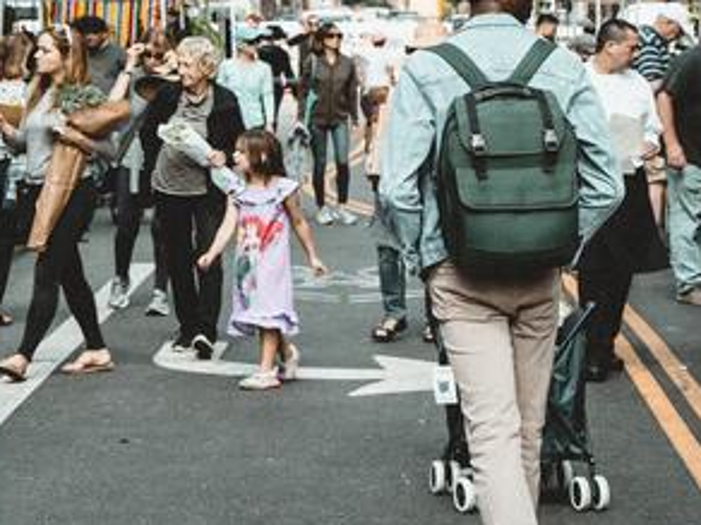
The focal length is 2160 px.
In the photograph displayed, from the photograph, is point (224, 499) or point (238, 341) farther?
point (238, 341)

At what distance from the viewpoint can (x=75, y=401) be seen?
10.3 meters

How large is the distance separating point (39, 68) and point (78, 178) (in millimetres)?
695

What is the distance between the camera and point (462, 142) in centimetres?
547

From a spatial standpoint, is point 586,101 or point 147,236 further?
point 147,236

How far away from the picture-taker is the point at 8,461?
886cm

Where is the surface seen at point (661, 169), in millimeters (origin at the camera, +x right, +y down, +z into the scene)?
(1846, -556, 12798)

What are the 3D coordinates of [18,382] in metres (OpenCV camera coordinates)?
(-1.67, 0.60, 10.87)

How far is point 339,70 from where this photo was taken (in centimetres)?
2041

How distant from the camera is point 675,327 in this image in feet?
42.5

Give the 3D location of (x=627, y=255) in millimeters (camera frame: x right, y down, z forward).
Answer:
(1412, -37, 10979)

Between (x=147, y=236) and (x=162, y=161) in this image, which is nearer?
(x=162, y=161)

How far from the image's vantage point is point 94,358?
36.7ft

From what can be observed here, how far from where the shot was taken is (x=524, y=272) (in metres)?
5.66

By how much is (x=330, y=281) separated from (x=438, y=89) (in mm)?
9804

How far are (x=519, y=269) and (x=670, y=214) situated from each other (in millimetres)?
8892

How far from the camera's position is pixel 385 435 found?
9.43 m

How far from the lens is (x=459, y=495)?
783 cm

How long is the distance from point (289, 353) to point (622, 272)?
1.74 meters

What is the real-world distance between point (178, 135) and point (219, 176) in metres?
0.33

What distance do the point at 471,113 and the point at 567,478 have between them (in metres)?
2.87

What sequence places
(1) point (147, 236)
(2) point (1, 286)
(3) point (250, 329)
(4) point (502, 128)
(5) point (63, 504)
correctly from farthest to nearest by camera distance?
(1) point (147, 236), (2) point (1, 286), (3) point (250, 329), (5) point (63, 504), (4) point (502, 128)

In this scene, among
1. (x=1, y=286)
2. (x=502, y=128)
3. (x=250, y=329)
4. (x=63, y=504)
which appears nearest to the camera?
(x=502, y=128)
